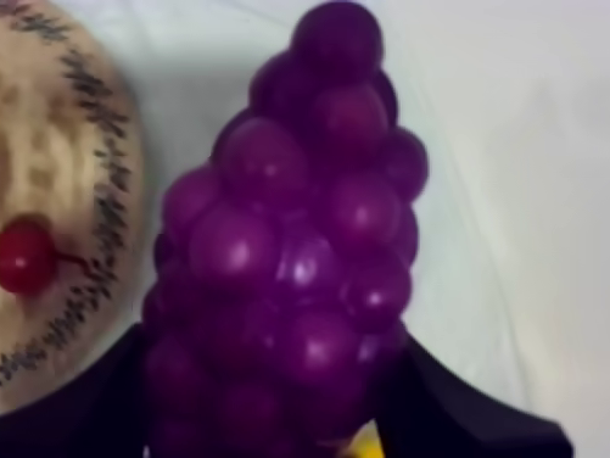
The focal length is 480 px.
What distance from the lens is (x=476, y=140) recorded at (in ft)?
1.288

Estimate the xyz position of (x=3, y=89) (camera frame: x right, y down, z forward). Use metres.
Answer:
(-0.201, -0.094, 0.260)

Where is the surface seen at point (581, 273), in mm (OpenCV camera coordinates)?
(244, 39, 366)

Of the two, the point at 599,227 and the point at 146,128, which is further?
the point at 599,227

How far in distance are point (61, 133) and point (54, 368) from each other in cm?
15.6

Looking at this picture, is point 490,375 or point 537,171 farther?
point 490,375

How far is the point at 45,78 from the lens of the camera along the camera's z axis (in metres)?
0.270

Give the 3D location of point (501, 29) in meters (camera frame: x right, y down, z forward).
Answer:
(0.151, -0.152, 0.317)

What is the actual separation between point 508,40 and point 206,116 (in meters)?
0.234

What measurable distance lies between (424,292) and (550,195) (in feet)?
0.455

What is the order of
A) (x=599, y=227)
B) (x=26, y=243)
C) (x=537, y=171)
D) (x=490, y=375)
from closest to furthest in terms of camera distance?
(x=26, y=243)
(x=599, y=227)
(x=537, y=171)
(x=490, y=375)

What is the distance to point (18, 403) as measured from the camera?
0.858 ft

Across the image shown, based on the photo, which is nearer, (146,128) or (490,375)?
(146,128)

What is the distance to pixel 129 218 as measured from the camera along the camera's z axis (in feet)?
0.956

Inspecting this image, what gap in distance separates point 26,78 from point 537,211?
413 millimetres

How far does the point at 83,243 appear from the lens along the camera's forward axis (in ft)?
0.927

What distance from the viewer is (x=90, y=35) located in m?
0.276

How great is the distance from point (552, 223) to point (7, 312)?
42.6 cm

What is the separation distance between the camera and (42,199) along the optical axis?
27.5 cm

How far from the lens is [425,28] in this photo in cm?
37.3

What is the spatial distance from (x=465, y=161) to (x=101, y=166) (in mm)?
304

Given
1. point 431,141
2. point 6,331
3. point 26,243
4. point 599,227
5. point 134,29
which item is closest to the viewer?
point 26,243

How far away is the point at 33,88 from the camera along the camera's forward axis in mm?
268
